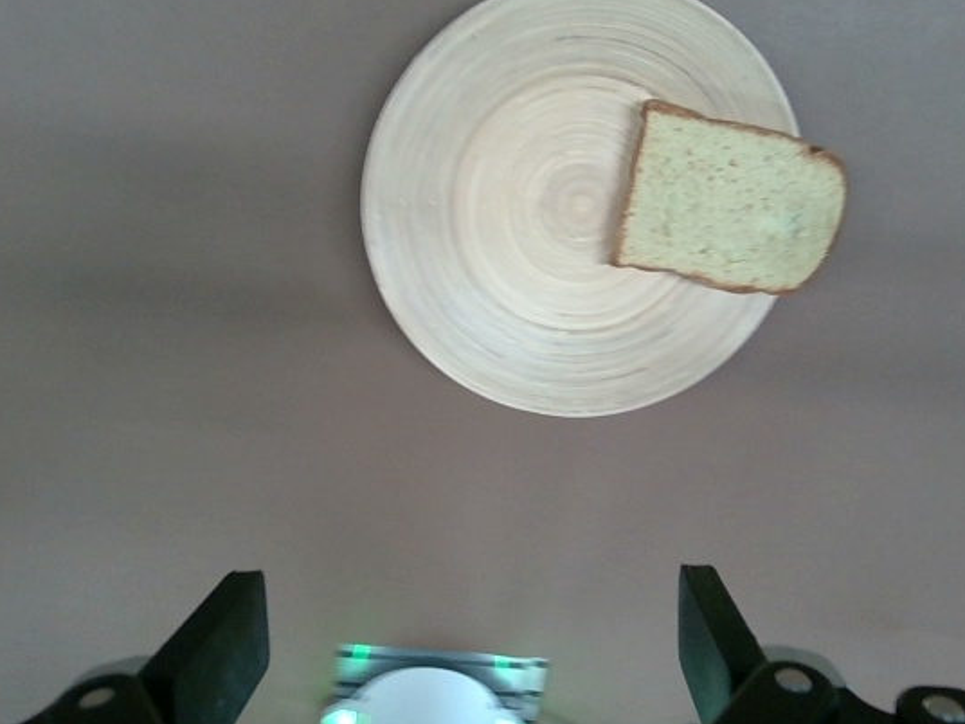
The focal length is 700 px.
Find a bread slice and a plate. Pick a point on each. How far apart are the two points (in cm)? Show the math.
Bread slice: pixel (733, 209), depth ≈ 46.6 cm
Plate: pixel (505, 130), depth ≈ 47.5 cm
Difference in the image plane ≈ 16.3 cm
Depth difference = 47.5 − 46.6 = 0.9 cm
Distance = √(difference in the image plane² + depth difference²) = √(16.3² + 0.9²) = 16.3 cm
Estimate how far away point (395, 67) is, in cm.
47.0
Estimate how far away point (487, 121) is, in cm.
47.0
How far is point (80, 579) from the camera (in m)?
0.602
